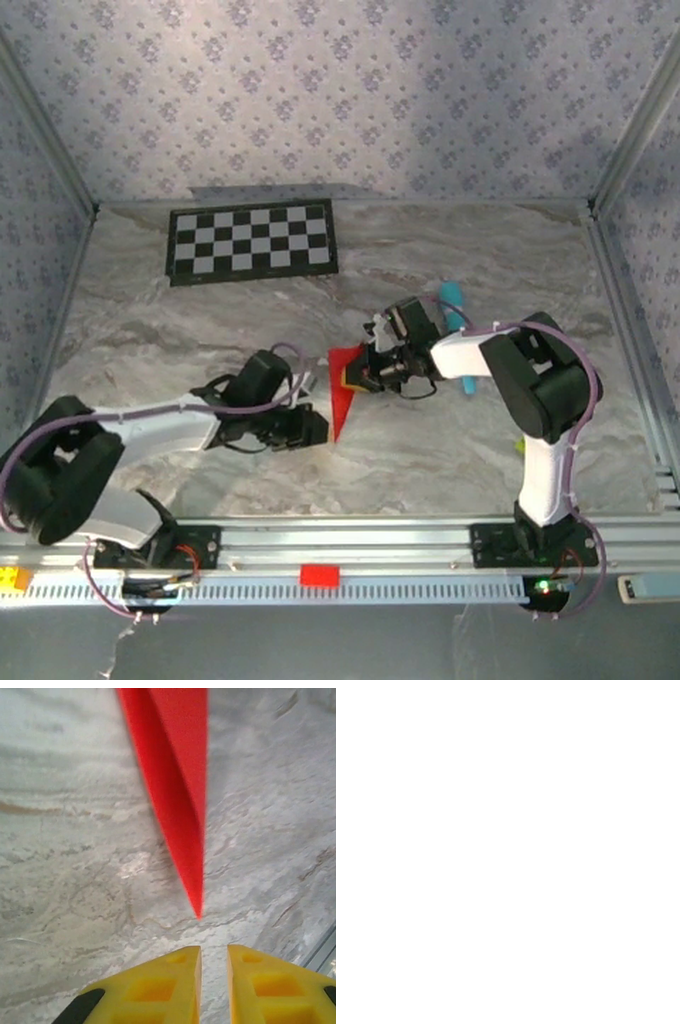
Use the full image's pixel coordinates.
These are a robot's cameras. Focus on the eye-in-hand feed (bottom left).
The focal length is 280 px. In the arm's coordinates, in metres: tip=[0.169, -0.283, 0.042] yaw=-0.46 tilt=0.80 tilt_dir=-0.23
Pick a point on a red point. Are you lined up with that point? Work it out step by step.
Red point: at (192, 849)
Where the gripper would land if it went straight down: (158, 925)
Gap right in the picture: about 0.015 m
Gap up in the picture: about 0.031 m
Picture right, in the arm's axes = (cos(yaw), sin(yaw)) = (cos(-0.46), sin(-0.46)) = (0.896, -0.444)
Picture up, in the arm's axes = (-sin(yaw), cos(yaw)) = (0.444, 0.896)
Move = gap right * picture right + gap up * picture up = 0.015 * (0.896, -0.444) + 0.031 * (0.444, 0.896) = (0.027, 0.021) m
Target = tip + move = (0.169, -0.283) + (0.027, 0.021) = (0.196, -0.262) m
Length of the move = sqrt(0.027^2 + 0.021^2) = 0.034 m
Lined up (within 0.02 m)? 0.034 >= 0.02, so no
